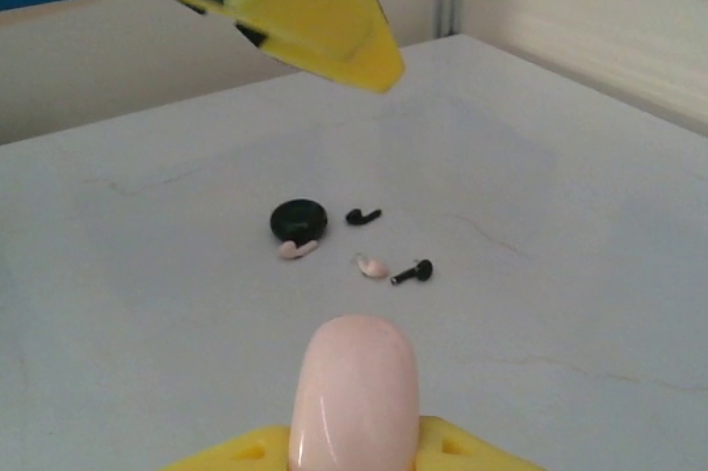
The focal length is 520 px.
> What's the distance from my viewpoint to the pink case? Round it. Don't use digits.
seven centimetres
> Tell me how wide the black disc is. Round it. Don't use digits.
five centimetres
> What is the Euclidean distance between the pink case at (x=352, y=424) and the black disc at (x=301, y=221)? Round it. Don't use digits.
thirty-six centimetres
